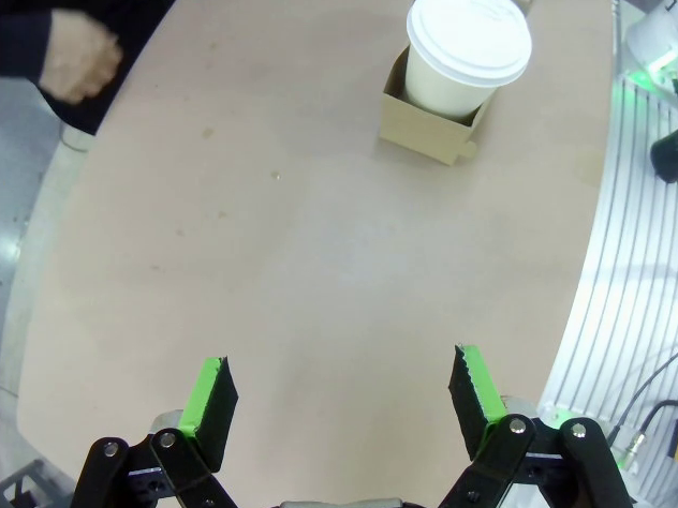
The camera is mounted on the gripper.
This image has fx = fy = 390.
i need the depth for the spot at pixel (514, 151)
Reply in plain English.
It's about 38.8 centimetres away.
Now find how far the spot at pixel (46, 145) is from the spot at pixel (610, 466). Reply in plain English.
Close to 205.6 centimetres.
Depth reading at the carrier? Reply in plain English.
33.9 centimetres or so.
